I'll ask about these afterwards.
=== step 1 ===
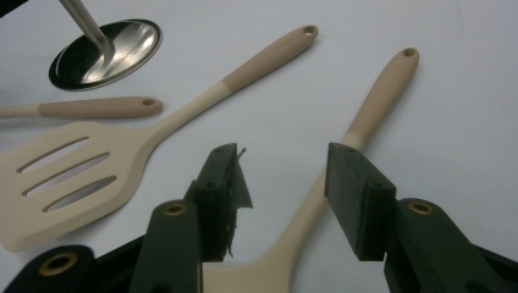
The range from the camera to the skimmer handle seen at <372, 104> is 8.1 inches.
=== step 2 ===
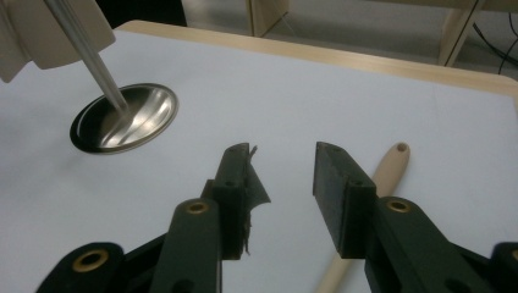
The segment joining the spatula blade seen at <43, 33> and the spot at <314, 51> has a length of 15.4 inches.
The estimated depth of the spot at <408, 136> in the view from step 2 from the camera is 11.8 inches.
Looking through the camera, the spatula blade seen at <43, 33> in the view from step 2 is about 11.3 inches away.
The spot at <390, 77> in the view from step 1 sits 8.7 inches from the camera.
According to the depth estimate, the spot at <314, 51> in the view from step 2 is 19.0 inches from the camera.
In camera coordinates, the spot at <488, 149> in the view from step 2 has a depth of 10.9 inches.
